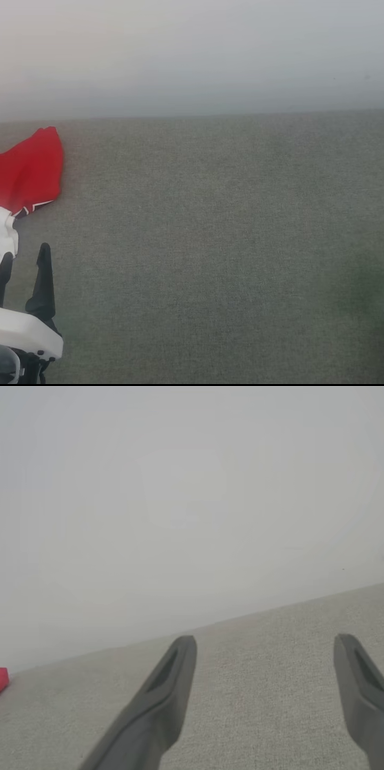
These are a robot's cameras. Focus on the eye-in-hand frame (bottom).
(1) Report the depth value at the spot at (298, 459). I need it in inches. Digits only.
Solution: 20.2
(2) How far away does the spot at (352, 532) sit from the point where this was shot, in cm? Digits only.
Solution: 54.1
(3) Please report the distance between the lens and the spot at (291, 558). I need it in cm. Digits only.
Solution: 58.2
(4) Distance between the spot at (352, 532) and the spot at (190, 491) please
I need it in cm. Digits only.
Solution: 28.1
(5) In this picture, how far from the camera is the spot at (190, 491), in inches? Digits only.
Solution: 22.4
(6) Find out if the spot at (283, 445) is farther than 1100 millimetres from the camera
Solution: nope
